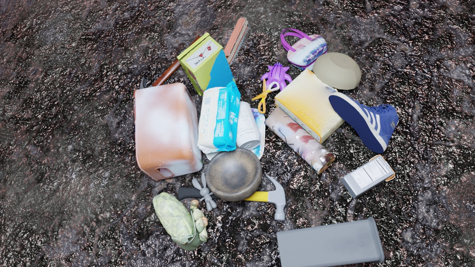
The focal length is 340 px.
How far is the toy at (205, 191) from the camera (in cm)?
99.4
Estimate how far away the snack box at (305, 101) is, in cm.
103.4
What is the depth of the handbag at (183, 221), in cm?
96.2
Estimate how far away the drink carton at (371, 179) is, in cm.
94.4
